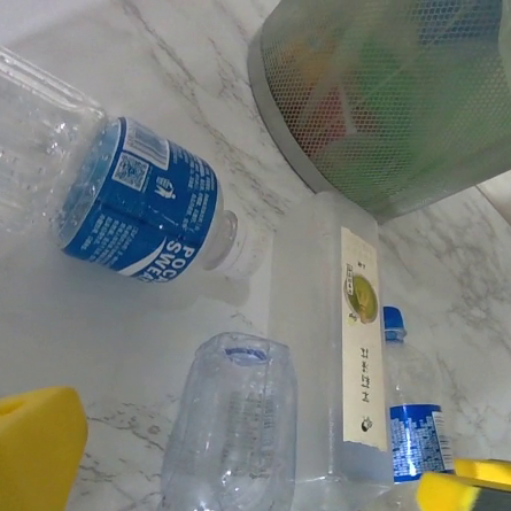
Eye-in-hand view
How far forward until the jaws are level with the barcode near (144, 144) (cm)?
11 centimetres.
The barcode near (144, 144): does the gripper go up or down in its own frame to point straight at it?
Up.
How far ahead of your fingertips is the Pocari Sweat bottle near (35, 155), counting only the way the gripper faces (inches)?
6 inches.
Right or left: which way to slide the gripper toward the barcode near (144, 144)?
Left.
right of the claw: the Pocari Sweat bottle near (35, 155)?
No.
